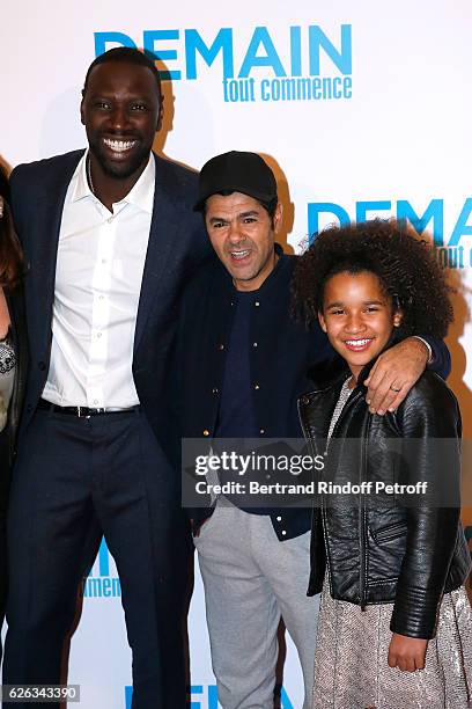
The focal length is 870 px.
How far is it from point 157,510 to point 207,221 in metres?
0.77

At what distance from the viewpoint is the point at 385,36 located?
2.71 meters

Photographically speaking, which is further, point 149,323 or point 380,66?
point 380,66

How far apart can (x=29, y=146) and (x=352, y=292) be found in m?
1.38

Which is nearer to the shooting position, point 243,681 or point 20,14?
point 243,681

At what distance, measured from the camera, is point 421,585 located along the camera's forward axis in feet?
5.72

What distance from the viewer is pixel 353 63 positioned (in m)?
2.73

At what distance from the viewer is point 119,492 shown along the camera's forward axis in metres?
2.30

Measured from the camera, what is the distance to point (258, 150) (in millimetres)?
2779

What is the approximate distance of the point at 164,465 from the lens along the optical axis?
232 centimetres

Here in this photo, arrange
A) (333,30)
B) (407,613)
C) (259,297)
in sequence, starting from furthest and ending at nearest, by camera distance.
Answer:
(333,30) > (259,297) > (407,613)

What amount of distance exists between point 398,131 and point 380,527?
141 centimetres

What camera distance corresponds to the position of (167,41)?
9.02 ft

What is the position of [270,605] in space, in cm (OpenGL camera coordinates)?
(9, -65, -228)

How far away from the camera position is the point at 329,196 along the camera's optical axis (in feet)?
9.16

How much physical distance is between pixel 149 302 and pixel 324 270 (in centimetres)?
49

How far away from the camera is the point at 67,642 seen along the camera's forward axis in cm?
295

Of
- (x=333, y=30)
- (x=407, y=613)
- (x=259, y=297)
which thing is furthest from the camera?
(x=333, y=30)

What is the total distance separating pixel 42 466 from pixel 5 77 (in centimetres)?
130

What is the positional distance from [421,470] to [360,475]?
0.50 ft

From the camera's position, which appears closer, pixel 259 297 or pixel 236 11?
pixel 259 297

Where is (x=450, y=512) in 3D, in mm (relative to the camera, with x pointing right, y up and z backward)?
(439, -323, -1780)

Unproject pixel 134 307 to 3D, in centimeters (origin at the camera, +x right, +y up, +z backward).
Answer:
(-27, 12, -229)
